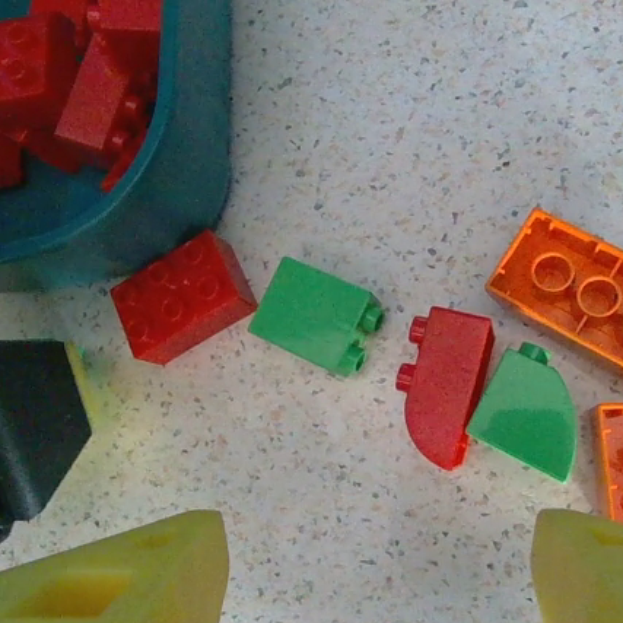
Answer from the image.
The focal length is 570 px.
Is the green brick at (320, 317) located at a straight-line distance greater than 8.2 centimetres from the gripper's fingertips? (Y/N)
Y
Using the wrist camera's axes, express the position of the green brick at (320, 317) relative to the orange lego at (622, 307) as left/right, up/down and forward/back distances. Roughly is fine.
10 centimetres to the left, 0 centimetres down, 3 centimetres forward
